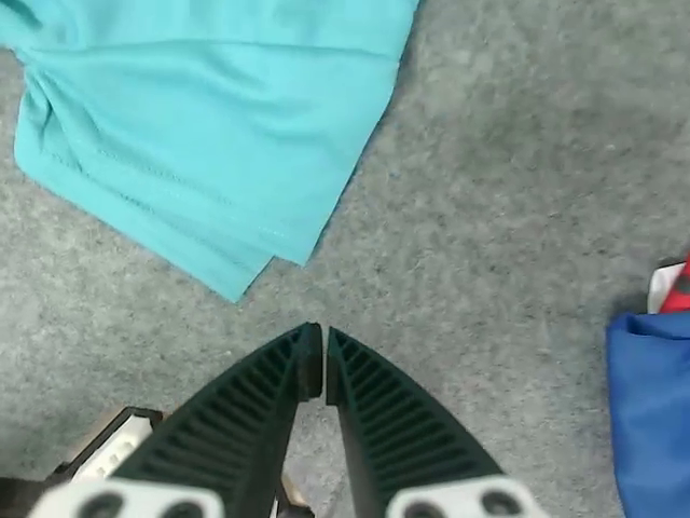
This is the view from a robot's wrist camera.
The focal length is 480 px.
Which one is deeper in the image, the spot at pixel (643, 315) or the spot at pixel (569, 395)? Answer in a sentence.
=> The spot at pixel (569, 395) is further away.
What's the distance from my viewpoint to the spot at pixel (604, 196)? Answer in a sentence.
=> The camera is 8.9 inches from the spot at pixel (604, 196).
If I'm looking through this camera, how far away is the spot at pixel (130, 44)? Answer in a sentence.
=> It's about 7.6 inches away.
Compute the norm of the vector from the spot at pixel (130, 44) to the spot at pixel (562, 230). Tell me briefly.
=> About 8.0 inches.
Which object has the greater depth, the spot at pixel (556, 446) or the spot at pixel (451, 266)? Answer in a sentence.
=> The farther one is the spot at pixel (556, 446).
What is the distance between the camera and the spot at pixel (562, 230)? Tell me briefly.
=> About 9.1 inches from the camera.
